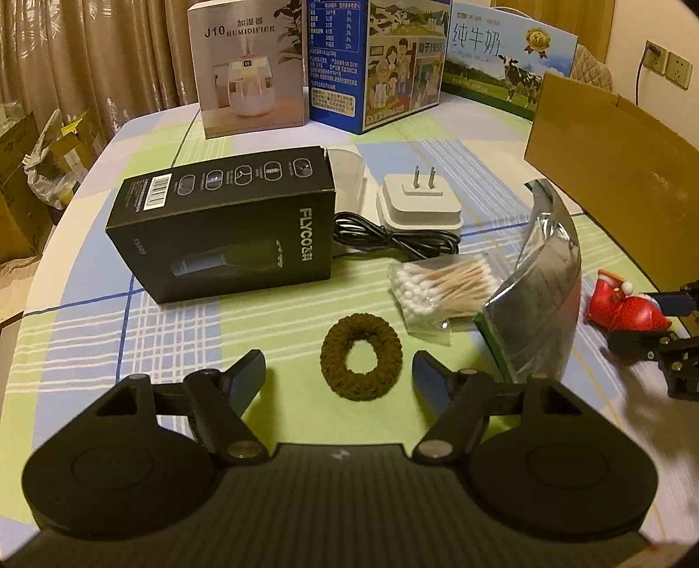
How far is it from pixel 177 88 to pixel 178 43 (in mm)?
211

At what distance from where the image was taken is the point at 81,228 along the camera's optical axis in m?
0.26

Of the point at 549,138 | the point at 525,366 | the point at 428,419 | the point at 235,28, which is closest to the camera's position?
the point at 525,366

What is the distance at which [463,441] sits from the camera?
2.43 inches

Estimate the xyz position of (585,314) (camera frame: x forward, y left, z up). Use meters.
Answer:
(0.197, -0.187, -0.029)

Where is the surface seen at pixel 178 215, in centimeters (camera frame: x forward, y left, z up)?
(14.8, 8.2, 3.1)

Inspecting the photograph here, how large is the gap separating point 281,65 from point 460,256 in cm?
30.9

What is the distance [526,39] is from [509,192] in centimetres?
37.4

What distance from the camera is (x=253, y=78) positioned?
0.33m

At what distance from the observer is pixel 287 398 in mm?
161

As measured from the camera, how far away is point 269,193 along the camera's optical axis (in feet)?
0.52

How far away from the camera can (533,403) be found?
71 mm

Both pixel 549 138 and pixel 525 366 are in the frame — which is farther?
pixel 549 138

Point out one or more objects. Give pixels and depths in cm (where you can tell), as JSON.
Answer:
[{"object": "checked worktop", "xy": [174, 306], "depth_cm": 20.0}, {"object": "brown hair tie", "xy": [361, 358]}, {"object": "black box", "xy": [227, 223], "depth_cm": 16.1}]

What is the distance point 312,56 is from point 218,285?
1.058ft

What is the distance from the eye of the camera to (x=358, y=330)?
179mm

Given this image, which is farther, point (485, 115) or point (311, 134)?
point (485, 115)

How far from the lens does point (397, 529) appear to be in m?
0.04
